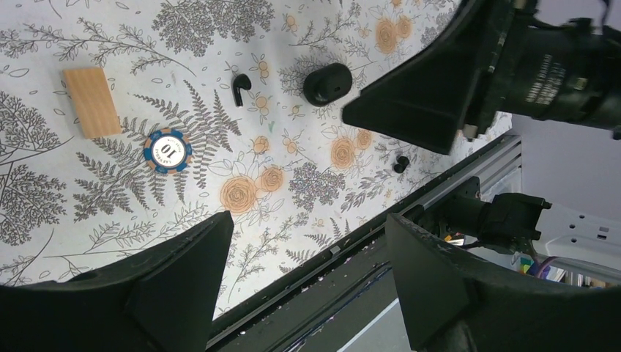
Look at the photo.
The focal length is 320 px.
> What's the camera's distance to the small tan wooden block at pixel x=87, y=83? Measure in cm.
Roughly 22.9 centimetres
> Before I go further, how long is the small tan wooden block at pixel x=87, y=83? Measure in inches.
Roughly 1.9 inches
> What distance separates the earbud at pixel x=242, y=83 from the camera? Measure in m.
Roughly 0.306 metres
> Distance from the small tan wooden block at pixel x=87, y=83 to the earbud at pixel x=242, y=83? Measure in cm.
Roughly 12.6 centimetres
